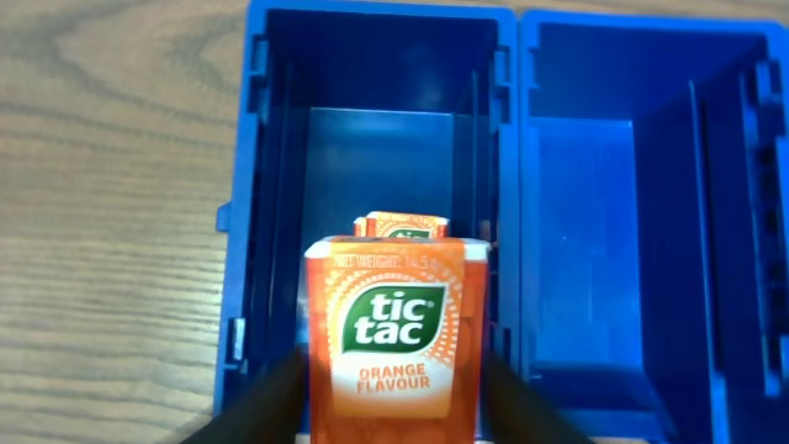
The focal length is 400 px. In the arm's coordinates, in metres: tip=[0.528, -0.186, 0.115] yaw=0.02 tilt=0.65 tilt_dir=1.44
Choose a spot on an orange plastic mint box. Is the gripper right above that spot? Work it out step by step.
Orange plastic mint box: pixel (393, 345)
Where the gripper would land: (386, 371)
Offset right in the image: about 0.001 m
Offset up in the image: about 0.007 m
Image right, in the arm's axes = (cos(yaw), sin(yaw)) = (cos(0.02), sin(0.02)) = (1.000, 0.020)
Image up, in the arm's axes = (-sin(yaw), cos(yaw)) = (-0.020, 1.000)
Move = offset right * image right + offset up * image up = 0.001 * (1.000, 0.020) + 0.007 * (-0.020, 1.000) = (0.001, 0.007) m
New position = tip + move = (0.528, -0.186) + (0.001, 0.007) = (0.529, -0.179) m
Distance to move = sqrt(0.001^2 + 0.007^2) = 0.007 m
Lined up (within 0.02 m)? 0.007 < 0.02, so yes
